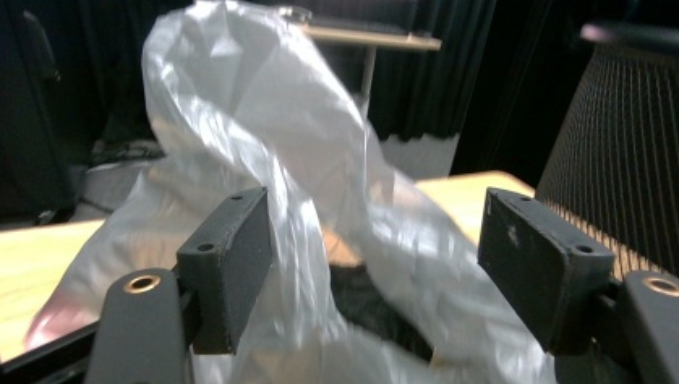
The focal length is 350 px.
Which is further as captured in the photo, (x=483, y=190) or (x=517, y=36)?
(x=517, y=36)

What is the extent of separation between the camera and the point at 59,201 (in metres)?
1.248

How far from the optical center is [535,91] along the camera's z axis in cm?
136.2

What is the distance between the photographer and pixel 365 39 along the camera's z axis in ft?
4.507

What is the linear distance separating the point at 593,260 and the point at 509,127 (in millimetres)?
1491

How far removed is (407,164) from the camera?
214.2 cm

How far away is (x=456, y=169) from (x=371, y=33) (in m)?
0.675

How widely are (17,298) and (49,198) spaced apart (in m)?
1.175

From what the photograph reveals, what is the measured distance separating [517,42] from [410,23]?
0.880m

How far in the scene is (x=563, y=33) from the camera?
128.4 cm

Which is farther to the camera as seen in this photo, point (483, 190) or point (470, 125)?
point (470, 125)

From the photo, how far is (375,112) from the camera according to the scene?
225.3cm

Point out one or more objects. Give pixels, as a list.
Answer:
- film [321,177]

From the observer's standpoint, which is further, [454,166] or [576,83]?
[454,166]

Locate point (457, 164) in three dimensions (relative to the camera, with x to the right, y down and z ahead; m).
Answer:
(0.515, -0.120, 1.531)

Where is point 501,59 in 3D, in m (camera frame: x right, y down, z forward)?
(0.616, -0.506, 1.332)

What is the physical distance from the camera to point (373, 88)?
2.157 m

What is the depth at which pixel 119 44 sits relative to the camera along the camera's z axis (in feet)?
5.351
